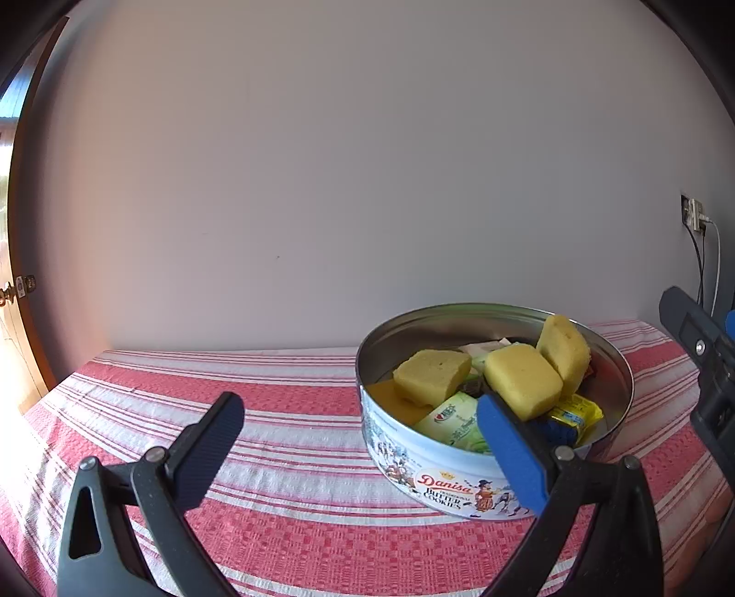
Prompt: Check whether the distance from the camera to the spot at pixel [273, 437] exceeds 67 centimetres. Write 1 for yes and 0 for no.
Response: 0

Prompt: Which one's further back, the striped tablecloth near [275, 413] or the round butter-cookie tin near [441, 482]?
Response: the striped tablecloth

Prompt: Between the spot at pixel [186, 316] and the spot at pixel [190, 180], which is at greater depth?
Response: the spot at pixel [186, 316]

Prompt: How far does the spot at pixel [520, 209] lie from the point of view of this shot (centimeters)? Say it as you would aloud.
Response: thirty-six centimetres

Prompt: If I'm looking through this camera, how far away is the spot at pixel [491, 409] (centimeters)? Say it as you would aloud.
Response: ten centimetres

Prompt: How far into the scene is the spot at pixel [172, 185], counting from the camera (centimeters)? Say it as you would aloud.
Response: thirty-six centimetres

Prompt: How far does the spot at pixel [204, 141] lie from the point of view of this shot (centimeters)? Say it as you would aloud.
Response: thirty-three centimetres

